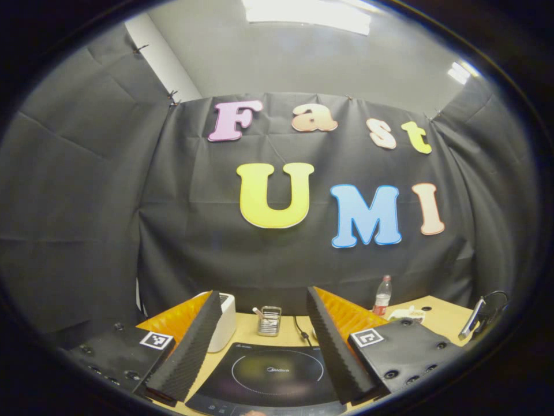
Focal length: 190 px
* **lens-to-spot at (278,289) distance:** 29 inches
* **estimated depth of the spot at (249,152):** 35 inches
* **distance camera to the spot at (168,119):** 38 inches
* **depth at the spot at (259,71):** 72 inches
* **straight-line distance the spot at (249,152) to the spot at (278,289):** 30 inches
